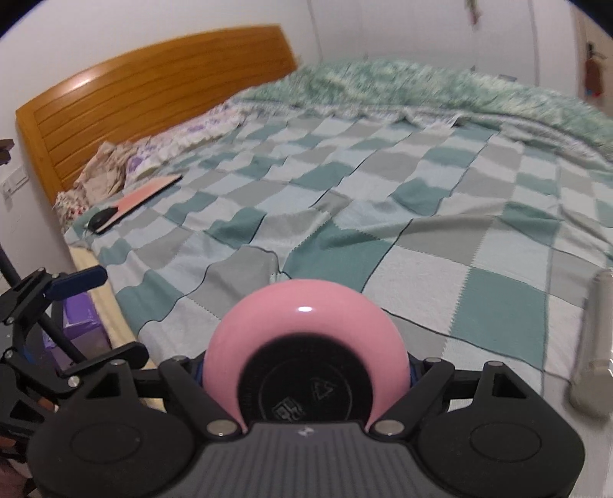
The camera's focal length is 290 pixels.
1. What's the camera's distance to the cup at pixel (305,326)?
87 millimetres
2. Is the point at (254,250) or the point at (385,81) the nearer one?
the point at (254,250)
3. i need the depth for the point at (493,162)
491 millimetres
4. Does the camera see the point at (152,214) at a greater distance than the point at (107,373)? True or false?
true
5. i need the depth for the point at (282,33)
1558 millimetres
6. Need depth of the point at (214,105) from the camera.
1392 millimetres
